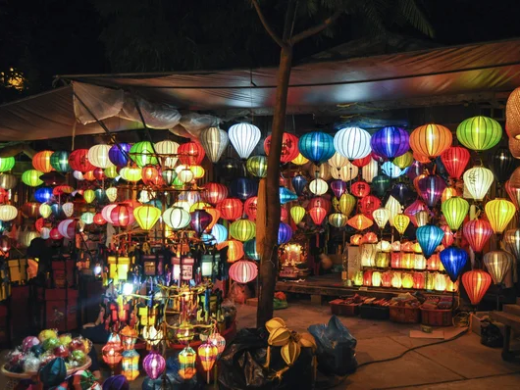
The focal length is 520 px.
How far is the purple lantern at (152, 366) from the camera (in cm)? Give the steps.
Edges: (154, 351), (154, 379)
Actual size ≈ 35.1 cm
Apparent size = 379 - 351 = 28 px
Depth = focal length · actual size / apparent size = 520 · 35.1 / 28 = 651.9 cm
